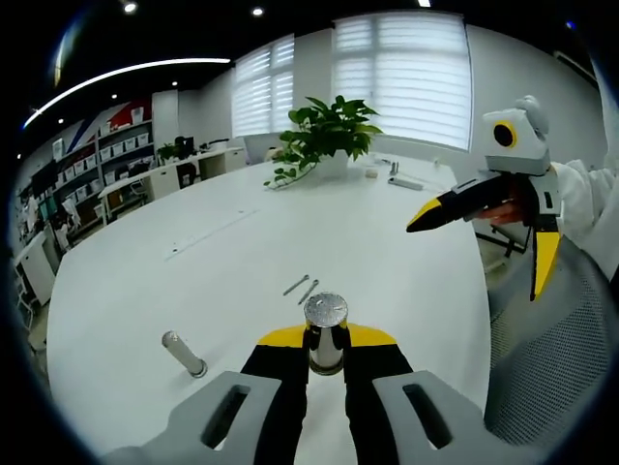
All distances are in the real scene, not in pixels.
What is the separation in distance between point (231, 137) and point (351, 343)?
4413mm

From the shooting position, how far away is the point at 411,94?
67.27 inches

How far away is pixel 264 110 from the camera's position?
9.394 feet

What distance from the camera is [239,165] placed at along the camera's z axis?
2860 millimetres

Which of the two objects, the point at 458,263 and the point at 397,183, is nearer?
the point at 458,263

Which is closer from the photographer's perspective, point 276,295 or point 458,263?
point 276,295

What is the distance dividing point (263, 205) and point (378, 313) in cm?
45.1

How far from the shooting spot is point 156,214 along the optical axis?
56.1cm

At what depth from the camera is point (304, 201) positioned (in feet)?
1.99

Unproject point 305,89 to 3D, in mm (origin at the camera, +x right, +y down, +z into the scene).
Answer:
(-244, -2044, 2310)

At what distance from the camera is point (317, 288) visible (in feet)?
0.97

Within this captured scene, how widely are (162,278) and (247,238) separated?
198 millimetres

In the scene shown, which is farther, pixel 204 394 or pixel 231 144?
pixel 231 144

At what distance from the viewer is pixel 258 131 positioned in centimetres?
310.5

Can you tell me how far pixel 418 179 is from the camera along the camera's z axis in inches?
36.06

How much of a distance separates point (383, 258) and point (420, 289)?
9.3 cm

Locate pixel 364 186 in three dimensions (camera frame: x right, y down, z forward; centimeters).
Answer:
(15.8, -19.2, 75.4)

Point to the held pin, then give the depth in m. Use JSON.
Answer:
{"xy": [326, 314], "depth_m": 0.088}
